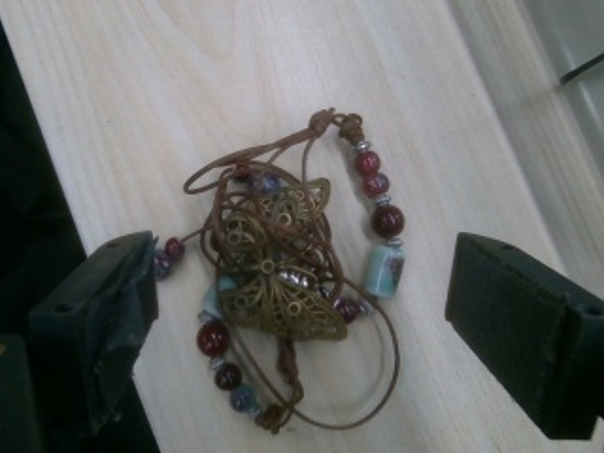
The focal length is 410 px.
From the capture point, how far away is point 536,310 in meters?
0.072

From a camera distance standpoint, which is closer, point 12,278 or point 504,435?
point 504,435

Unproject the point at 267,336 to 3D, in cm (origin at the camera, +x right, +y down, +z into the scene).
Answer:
(-1.1, 3.3, 12.3)

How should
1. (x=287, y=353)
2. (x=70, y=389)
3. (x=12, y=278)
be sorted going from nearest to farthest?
(x=70, y=389) → (x=287, y=353) → (x=12, y=278)

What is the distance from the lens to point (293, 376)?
12.1 centimetres

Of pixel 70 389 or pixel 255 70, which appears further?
pixel 255 70

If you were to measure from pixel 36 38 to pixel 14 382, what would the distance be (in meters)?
0.121

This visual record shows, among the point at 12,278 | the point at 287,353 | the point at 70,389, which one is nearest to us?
the point at 70,389

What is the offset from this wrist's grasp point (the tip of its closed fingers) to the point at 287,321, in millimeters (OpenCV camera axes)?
(-2, 20, 0)

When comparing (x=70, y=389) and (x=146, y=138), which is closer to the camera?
(x=70, y=389)

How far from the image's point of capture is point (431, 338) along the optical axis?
0.131m

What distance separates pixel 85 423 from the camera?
6.0 cm

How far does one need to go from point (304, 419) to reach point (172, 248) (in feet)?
0.214

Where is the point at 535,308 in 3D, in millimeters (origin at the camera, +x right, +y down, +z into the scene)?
(39, 14, 72)

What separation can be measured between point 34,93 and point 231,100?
0.063 metres

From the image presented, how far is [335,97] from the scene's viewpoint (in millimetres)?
133

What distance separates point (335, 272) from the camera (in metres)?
0.120

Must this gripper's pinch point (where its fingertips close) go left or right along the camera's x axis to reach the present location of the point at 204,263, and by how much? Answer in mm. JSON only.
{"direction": "left", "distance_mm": 28}

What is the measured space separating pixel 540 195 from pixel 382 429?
89 mm

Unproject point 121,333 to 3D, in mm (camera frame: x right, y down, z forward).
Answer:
(-33, 19, 72)

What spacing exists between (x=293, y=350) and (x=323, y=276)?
24 millimetres

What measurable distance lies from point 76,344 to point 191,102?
0.091 m

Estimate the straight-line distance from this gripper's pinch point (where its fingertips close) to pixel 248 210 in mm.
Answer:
17

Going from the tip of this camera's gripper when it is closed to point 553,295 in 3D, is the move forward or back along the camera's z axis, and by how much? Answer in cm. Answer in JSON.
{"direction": "back", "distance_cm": 4.3}

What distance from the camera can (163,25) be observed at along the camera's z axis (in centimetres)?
12.9

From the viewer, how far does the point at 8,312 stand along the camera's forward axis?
19.7cm

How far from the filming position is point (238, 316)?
0.370ft
